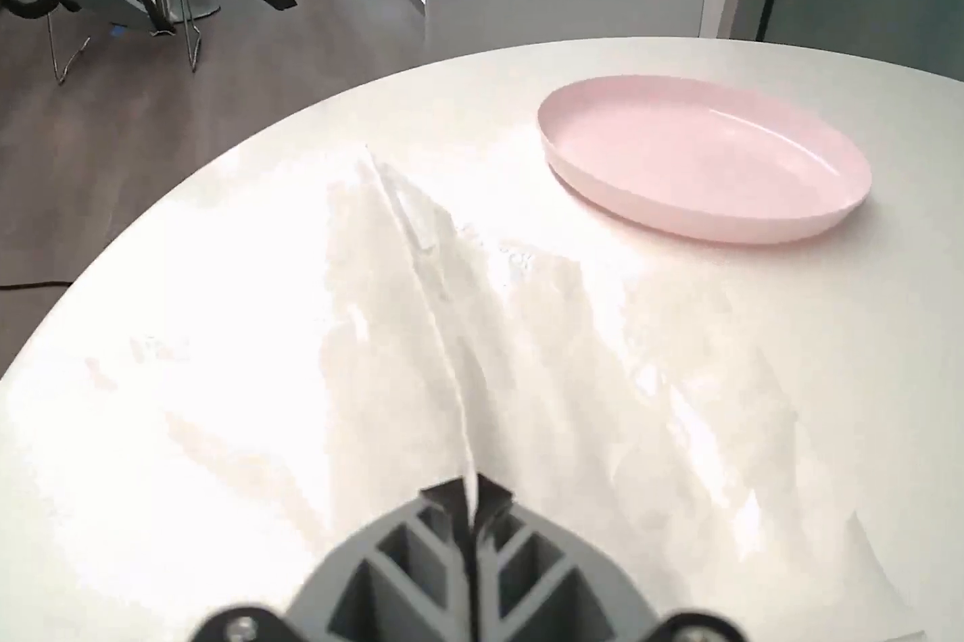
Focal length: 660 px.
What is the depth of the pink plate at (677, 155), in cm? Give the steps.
True size ≈ 18.0 cm
Edges: (539, 125), (866, 195)
Size in the image = √((866 - 539)² + (195 - 125)²) = 334 px
Depth = focal length × true size / size in the image = 660 × 18.0 / 334 = 35.6 cm
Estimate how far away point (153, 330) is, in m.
0.241
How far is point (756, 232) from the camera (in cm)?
29.6
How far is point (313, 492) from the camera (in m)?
0.189
